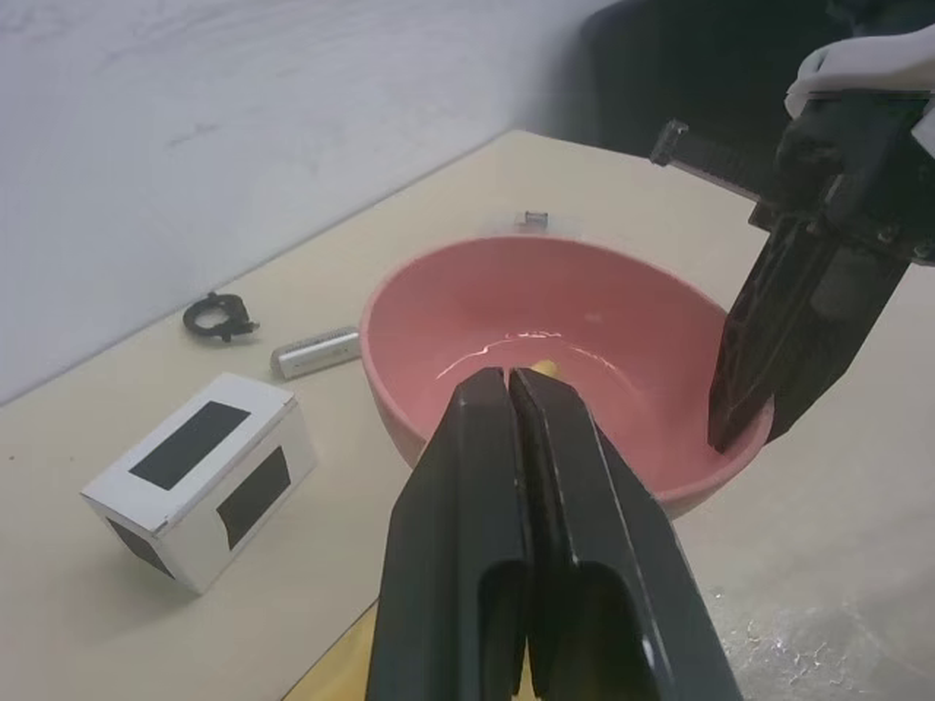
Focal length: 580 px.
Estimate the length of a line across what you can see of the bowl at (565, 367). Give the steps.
True size ≈ 13.9 cm
Endpoints: (361, 326), (772, 409)
Size in the image = √((772 - 361)² + (409 - 326)²) = 419 px
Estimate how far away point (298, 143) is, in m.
0.60
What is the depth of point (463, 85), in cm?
75.6
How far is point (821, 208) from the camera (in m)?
0.16
